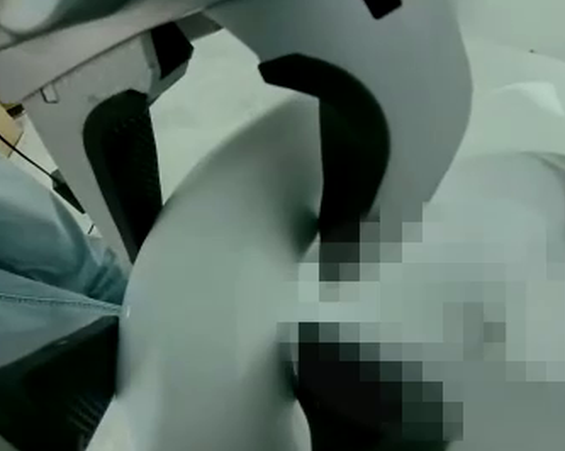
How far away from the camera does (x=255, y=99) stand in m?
0.77

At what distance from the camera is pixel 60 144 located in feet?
0.25

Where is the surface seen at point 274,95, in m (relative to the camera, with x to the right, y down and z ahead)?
(-0.013, -0.419, 0.779)

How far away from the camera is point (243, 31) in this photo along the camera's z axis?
0.176 feet

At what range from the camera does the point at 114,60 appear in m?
0.06

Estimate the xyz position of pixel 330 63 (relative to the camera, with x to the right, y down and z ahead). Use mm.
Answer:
(15, -43, 63)

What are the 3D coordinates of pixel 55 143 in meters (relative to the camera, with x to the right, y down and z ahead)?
(-0.094, -0.033, 0.076)

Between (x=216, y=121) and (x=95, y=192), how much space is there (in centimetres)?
72.0

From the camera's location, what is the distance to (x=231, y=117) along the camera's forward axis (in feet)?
2.41

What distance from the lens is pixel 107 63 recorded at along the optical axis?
57 mm

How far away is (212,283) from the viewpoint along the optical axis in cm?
7.9

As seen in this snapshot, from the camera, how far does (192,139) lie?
709mm

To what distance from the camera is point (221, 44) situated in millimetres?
896
